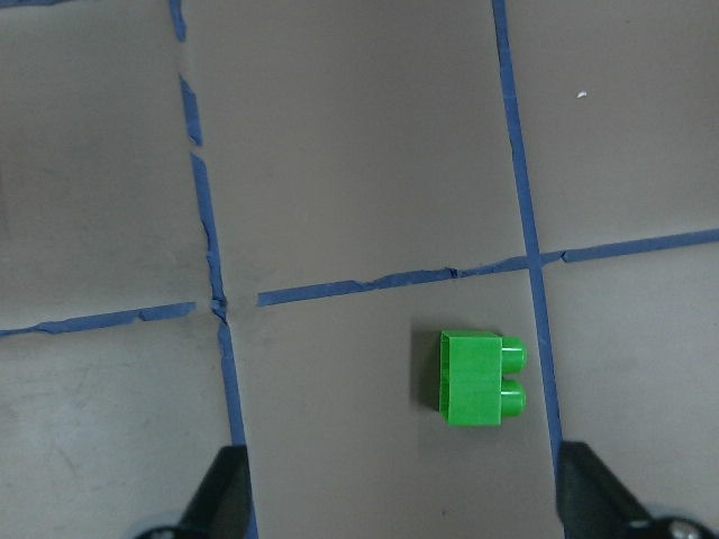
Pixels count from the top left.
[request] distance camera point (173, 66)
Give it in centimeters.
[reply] 38.4 cm
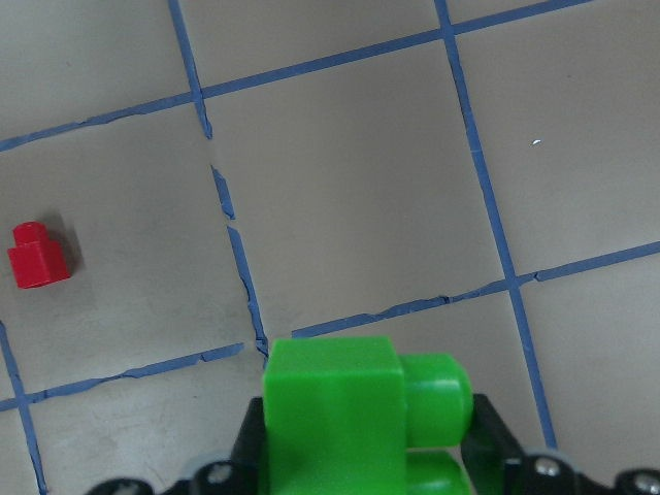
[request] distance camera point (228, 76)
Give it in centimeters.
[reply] 44.8 cm
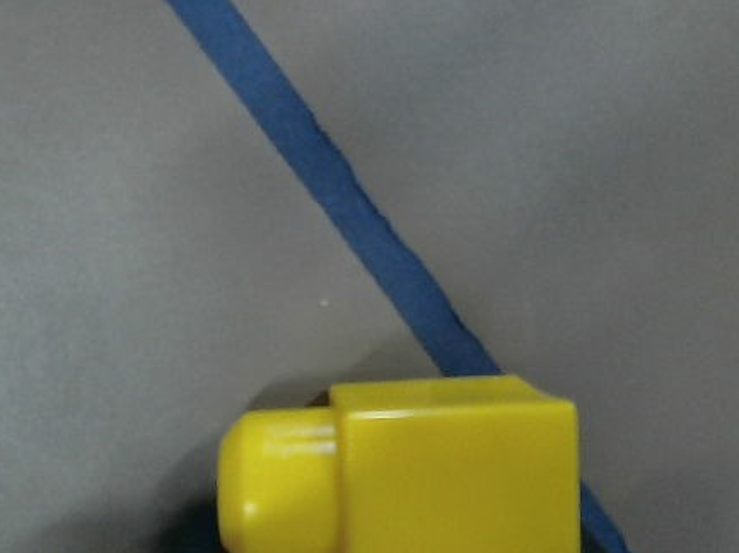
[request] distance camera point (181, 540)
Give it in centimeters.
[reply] 14.9 cm
